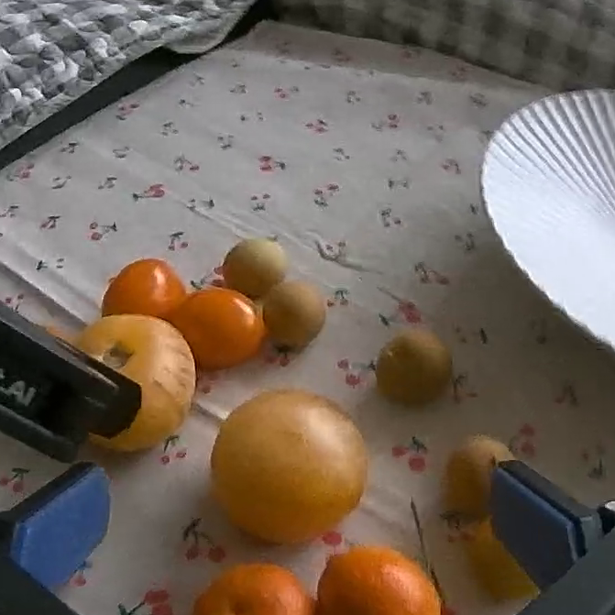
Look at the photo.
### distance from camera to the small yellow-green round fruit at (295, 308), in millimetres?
271 mm.

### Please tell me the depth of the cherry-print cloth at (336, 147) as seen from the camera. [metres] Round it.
0.38 m.

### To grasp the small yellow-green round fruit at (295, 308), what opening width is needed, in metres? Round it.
0.03 m.

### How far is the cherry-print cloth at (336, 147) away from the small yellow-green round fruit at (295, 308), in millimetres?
145 mm.

